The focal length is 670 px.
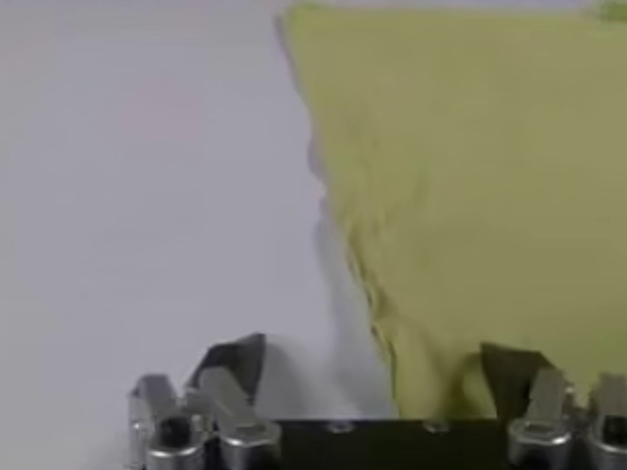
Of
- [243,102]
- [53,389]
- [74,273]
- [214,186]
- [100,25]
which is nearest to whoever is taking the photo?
[53,389]

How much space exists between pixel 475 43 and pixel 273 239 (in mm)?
267

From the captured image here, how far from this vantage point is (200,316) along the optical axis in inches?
10.24

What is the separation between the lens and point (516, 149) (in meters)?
0.360

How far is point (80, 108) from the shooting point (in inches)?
15.46

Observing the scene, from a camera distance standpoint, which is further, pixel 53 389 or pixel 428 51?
pixel 428 51

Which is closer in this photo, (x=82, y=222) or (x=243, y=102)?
(x=82, y=222)

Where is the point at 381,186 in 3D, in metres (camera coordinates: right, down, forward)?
(0.034, -0.024, 0.328)

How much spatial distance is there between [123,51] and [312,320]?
0.288 meters

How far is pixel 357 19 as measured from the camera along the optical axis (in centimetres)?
50.8

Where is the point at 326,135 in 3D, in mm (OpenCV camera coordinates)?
(8, -56, 370)

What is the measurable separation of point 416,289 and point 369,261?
25mm

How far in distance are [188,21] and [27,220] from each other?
0.257 metres

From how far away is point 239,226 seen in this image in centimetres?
30.7

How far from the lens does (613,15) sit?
21.62 inches

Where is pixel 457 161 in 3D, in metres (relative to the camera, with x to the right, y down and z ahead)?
(0.076, -0.039, 0.348)

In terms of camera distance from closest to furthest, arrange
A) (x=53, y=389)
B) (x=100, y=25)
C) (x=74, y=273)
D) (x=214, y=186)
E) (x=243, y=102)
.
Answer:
(x=53, y=389)
(x=74, y=273)
(x=214, y=186)
(x=243, y=102)
(x=100, y=25)

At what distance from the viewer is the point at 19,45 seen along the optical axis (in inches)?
18.19

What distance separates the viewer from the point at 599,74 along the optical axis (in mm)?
446

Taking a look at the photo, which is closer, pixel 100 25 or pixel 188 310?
pixel 188 310

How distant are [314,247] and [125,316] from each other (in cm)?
8.4

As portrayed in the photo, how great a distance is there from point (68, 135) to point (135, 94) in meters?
0.056

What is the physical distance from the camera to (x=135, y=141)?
0.366 m
